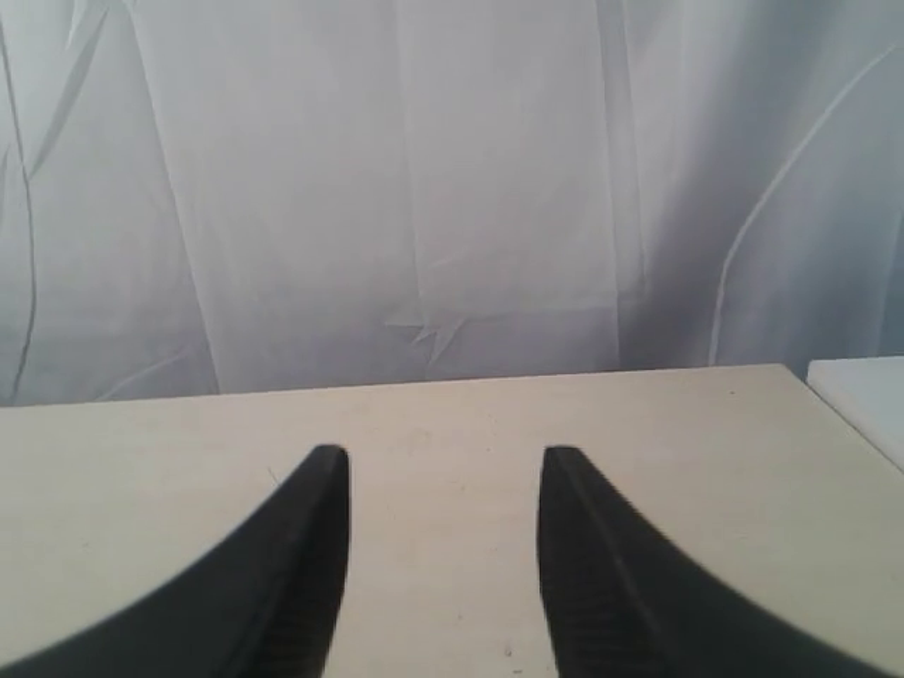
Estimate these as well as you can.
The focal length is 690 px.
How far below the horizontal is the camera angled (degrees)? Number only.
25

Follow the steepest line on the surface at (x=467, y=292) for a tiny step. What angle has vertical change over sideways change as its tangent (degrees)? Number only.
87

